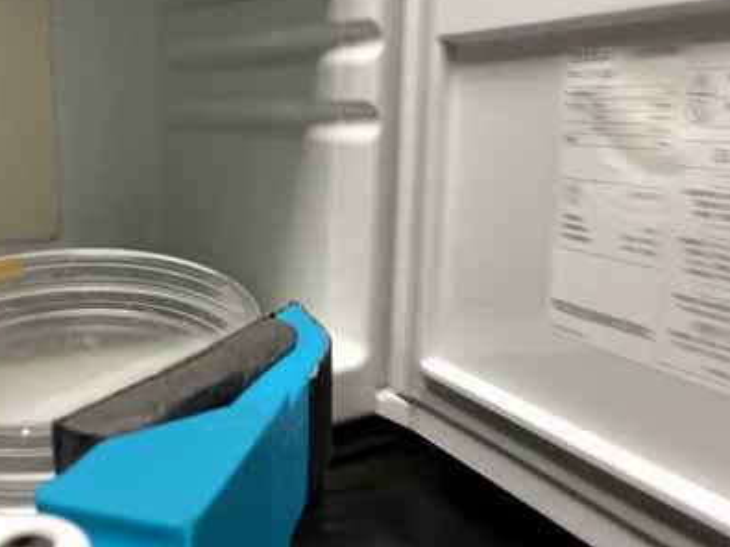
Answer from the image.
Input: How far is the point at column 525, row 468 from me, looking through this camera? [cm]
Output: The depth is 40 cm.
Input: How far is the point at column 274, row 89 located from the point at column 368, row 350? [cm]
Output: roughly 19 cm
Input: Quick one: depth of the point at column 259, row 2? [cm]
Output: Approximately 56 cm.
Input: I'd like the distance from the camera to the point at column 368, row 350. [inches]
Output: Around 20 in.
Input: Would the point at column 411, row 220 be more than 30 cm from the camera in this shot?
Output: yes
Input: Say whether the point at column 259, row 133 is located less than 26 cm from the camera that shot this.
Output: no
